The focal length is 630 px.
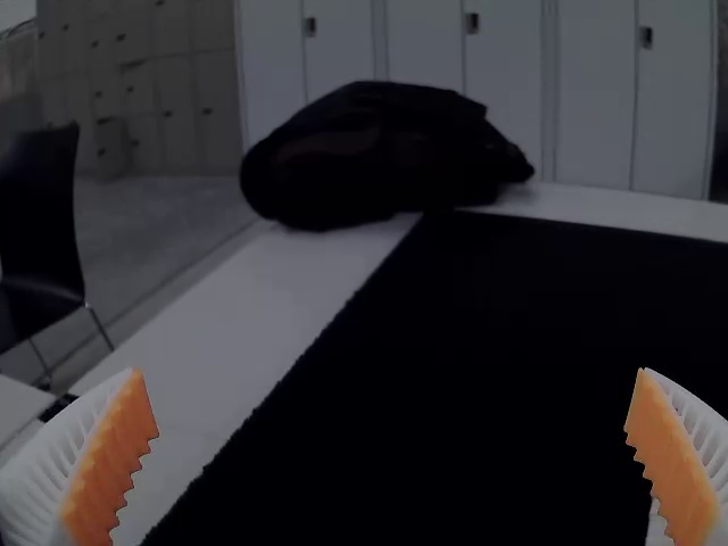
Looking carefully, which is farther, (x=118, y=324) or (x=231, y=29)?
(x=231, y=29)

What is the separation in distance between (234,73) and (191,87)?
1.211 feet

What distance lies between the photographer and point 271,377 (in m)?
0.548

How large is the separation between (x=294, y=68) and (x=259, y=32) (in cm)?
35.7

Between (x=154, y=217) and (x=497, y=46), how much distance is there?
7.410 ft

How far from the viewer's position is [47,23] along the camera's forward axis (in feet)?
13.027

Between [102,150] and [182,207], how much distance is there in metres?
1.285

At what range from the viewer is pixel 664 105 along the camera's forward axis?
319.7 centimetres

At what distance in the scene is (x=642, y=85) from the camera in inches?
125.80

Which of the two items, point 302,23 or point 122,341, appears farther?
point 302,23

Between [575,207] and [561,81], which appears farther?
[561,81]

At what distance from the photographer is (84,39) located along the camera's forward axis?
3.978m

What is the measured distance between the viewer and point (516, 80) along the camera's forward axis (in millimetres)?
3425

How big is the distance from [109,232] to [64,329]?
1.225 meters

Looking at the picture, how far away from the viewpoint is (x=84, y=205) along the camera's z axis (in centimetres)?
384.2

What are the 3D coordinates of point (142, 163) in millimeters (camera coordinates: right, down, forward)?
(-1926, -916, 4318)

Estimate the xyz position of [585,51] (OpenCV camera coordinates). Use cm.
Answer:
(107.7, -133.1, 321.9)

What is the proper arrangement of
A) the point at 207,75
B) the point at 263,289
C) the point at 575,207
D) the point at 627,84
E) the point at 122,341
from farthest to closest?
the point at 207,75
the point at 627,84
the point at 122,341
the point at 575,207
the point at 263,289

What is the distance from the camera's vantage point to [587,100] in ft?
10.982

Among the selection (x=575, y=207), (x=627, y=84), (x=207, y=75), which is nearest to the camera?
(x=575, y=207)

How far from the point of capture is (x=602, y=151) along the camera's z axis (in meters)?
3.459

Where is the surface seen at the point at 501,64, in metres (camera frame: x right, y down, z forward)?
(0.605, -1.279, 3.411)

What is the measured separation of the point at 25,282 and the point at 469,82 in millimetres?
2782
